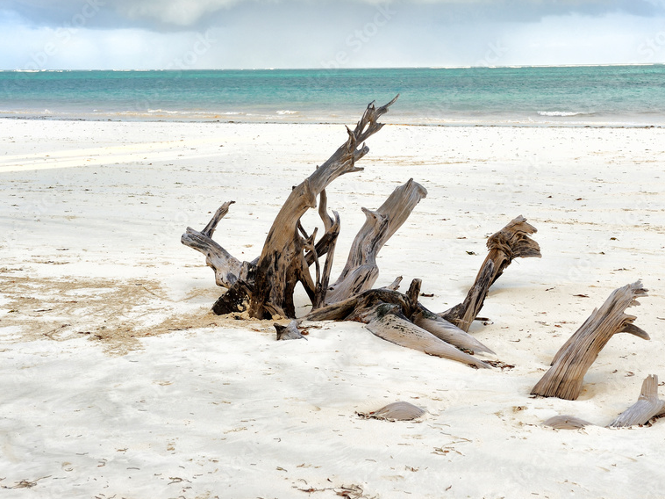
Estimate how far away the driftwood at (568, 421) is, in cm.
309.6
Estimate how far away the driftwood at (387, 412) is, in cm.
316.4
